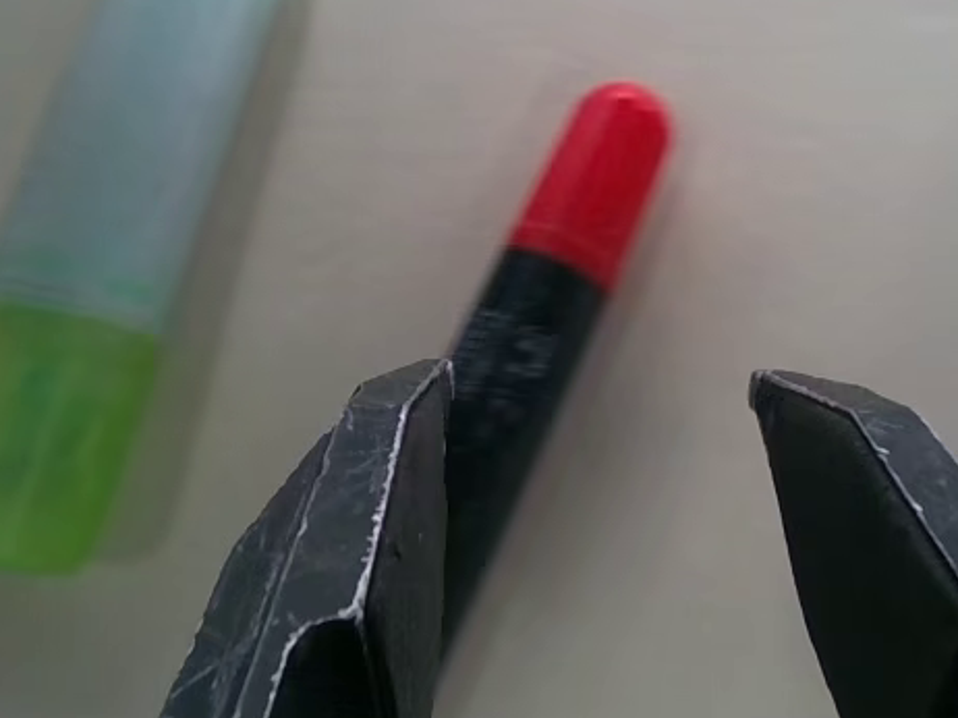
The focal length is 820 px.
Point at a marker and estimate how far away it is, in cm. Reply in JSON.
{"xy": [525, 333], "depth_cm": 11.9}
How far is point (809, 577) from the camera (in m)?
0.082
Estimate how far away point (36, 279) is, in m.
0.118
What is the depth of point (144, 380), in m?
0.123
